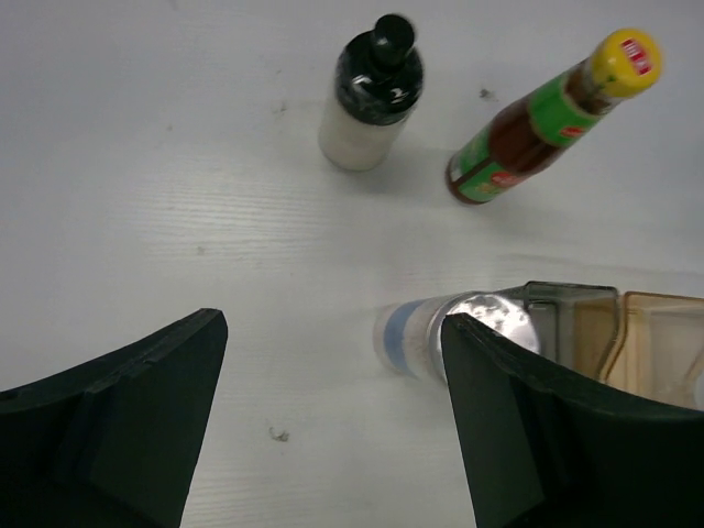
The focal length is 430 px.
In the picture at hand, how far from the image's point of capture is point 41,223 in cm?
32.9

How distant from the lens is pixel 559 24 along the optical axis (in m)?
0.427

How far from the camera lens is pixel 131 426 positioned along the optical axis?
0.284 ft

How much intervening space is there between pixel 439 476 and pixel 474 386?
0.912 ft

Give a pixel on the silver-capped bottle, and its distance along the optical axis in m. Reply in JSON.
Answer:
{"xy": [424, 336], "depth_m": 0.230}

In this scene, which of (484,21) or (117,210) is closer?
(117,210)

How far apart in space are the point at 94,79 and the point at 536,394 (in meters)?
0.406

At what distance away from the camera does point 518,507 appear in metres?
0.084

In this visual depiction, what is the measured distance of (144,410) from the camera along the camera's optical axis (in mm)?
92

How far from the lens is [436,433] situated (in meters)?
0.355

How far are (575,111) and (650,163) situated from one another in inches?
10.03

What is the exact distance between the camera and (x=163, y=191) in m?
0.346

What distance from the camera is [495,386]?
9.7cm

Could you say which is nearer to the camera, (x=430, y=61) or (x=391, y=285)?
(x=391, y=285)

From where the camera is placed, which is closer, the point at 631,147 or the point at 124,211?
the point at 124,211

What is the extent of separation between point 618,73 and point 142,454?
0.249 m

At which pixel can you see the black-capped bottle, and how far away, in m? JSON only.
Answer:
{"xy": [369, 94], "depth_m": 0.266}

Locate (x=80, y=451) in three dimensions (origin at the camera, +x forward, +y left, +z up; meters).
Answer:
(0.071, 0.044, -0.030)

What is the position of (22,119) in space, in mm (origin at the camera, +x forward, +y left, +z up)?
(337, 258, 120)
